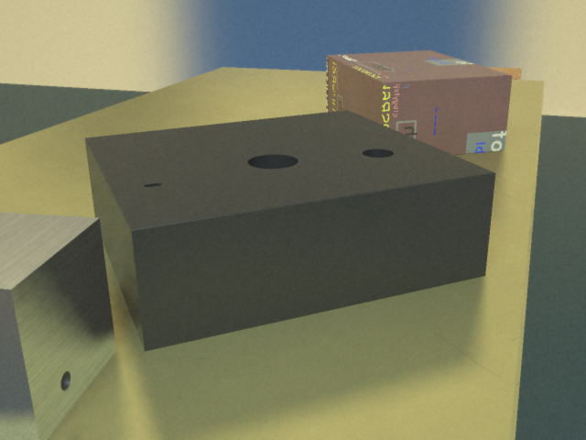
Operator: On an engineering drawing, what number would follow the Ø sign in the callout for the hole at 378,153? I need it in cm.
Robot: Around 1.9 centimetres.
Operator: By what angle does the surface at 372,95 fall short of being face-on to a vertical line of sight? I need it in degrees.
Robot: Around 90°.
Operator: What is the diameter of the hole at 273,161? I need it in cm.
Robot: Around 2.9 centimetres.
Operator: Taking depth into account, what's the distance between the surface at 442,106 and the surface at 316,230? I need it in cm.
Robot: Around 31.0 centimetres.
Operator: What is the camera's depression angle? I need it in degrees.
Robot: Around 22°.
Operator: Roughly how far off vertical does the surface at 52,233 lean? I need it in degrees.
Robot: Around 90°.
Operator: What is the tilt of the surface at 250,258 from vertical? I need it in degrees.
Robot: Around 0°.
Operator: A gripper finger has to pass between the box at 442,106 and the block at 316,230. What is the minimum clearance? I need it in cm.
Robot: Around 7.7 centimetres.
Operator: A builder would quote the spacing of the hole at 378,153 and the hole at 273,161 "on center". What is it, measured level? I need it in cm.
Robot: Around 6.4 centimetres.
